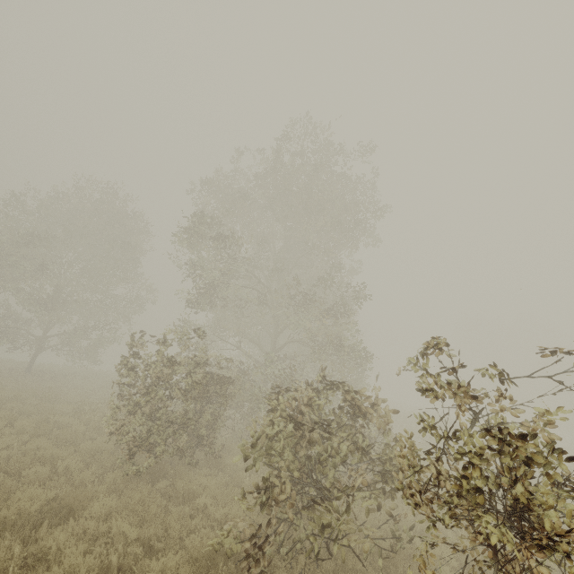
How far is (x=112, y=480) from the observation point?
703 centimetres

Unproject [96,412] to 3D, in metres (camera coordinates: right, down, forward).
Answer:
(-8.29, 5.44, 12.48)

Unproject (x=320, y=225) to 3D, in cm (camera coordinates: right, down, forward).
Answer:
(185, -337, 1576)

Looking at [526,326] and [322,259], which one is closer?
[322,259]

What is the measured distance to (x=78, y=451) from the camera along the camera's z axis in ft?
29.4

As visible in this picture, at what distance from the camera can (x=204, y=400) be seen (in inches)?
378

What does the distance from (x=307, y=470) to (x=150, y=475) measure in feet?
16.0

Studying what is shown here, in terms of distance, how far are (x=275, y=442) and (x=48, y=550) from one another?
12.8 ft

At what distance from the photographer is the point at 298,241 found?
19859 mm

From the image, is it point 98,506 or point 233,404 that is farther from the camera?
point 233,404

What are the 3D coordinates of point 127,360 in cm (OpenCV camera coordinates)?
(-477, 222, 860)

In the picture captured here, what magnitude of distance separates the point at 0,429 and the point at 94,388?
11038 mm

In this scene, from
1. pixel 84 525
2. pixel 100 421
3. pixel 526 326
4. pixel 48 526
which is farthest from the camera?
pixel 526 326

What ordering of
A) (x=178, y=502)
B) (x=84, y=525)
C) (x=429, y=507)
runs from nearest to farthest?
1. (x=429, y=507)
2. (x=84, y=525)
3. (x=178, y=502)

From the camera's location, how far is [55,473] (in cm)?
704

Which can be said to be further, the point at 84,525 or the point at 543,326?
the point at 543,326

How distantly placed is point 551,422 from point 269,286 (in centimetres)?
1718

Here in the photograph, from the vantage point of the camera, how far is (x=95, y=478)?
24.8 ft

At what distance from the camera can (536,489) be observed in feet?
5.83

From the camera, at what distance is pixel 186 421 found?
8430mm

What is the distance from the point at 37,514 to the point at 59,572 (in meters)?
2.84

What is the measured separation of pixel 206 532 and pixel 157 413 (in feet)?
11.5
